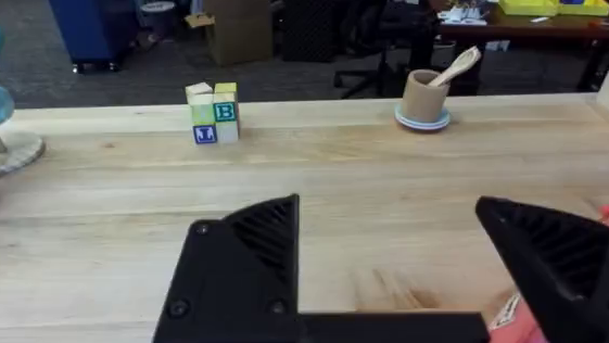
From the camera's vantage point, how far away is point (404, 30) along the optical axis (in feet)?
6.850

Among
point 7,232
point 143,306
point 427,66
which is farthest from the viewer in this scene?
point 427,66

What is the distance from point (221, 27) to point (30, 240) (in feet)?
9.226

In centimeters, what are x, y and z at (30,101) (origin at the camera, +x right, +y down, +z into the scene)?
(-187.8, -48.0, 269.3)

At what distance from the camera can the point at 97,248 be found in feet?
1.307

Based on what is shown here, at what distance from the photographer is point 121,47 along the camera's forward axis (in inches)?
127.68

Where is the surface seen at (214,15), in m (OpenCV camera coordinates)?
(-0.657, -1.135, 2.882)

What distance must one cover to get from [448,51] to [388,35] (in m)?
1.337

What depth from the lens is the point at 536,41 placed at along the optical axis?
3338mm

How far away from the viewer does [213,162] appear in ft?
1.701

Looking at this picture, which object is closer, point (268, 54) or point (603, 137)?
point (603, 137)

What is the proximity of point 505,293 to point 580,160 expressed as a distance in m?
0.272

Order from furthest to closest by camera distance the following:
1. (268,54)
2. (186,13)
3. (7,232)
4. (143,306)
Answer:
(186,13), (268,54), (7,232), (143,306)

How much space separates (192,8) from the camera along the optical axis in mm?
3788

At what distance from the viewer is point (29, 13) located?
446.3 centimetres

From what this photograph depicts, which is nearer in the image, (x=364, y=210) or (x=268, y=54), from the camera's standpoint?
(x=364, y=210)

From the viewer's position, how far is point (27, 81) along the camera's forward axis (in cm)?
296.4

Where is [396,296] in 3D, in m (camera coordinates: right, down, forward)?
(0.081, 0.110, 0.348)

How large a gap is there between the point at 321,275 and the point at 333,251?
32 mm

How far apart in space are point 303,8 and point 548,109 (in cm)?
249.7

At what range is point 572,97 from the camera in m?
0.661

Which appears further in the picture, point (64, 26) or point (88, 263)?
point (64, 26)

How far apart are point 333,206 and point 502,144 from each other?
26.9cm
